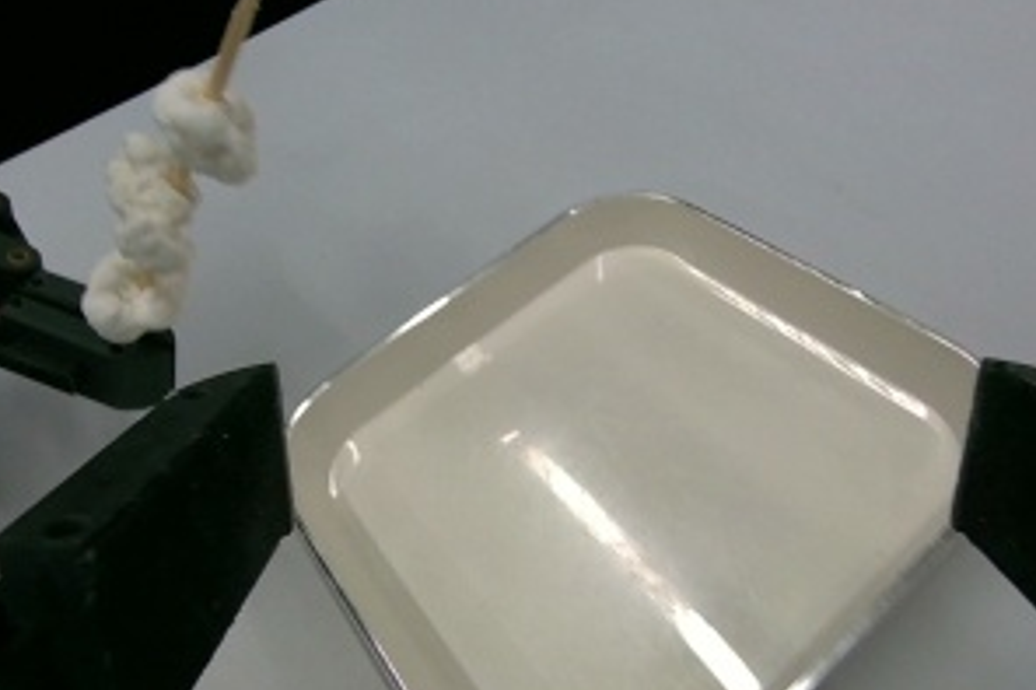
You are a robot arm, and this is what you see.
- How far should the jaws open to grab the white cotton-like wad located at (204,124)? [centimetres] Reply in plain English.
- Maybe 1.6 cm.
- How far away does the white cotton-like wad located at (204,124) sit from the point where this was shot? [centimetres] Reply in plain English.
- The white cotton-like wad located at (204,124) sits about 15.0 cm away.
